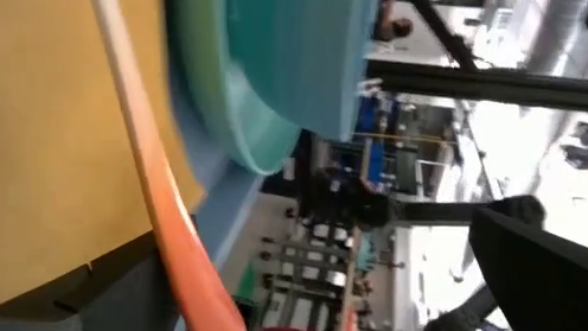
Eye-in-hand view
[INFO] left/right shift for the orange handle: 2.9 cm to the left.
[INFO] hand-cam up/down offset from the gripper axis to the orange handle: 0.3 cm down.
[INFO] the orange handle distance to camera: 8.3 cm.
